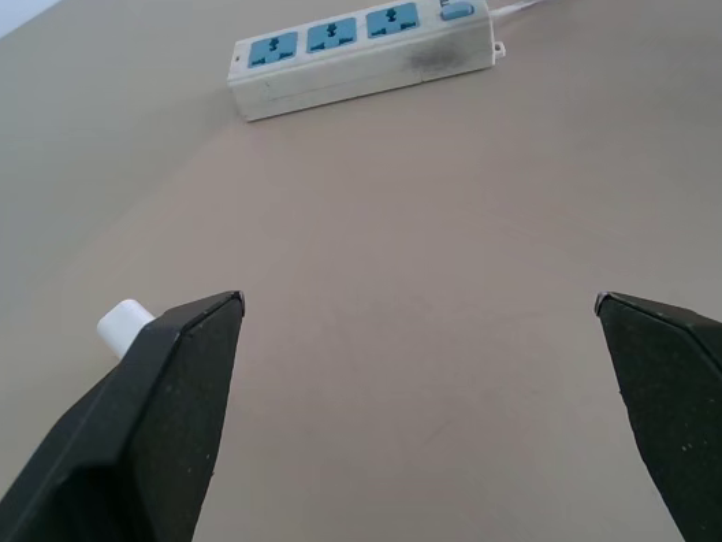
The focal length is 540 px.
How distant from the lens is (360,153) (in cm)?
31.6

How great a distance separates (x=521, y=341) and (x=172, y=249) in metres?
0.20

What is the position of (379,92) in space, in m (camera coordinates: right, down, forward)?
(0.012, -0.115, 0.348)

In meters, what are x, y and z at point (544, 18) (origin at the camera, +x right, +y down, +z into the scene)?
(0.120, -0.165, 0.348)

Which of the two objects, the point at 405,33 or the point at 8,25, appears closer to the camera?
the point at 405,33

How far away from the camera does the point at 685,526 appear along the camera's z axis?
0.07m

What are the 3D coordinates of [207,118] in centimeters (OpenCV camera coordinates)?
(-10.8, -10.7, 38.0)

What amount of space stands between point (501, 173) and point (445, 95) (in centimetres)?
7.9

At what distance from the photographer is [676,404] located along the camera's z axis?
7.6 centimetres

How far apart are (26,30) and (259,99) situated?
39.5cm

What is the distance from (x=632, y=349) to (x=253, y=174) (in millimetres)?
275

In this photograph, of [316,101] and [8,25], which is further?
[8,25]

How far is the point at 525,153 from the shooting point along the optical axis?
28.2 centimetres

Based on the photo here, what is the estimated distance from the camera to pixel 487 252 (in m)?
0.25

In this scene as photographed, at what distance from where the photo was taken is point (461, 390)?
212mm

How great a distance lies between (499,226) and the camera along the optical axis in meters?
0.26

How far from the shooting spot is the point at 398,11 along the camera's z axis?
1.111 ft

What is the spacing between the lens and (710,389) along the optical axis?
6.8 cm

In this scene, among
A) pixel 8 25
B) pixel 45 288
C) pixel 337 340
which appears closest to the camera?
pixel 337 340

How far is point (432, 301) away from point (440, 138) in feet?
0.36

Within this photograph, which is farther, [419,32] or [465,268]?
[419,32]

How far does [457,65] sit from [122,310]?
23.9cm

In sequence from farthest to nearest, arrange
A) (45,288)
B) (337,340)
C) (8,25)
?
(8,25)
(45,288)
(337,340)
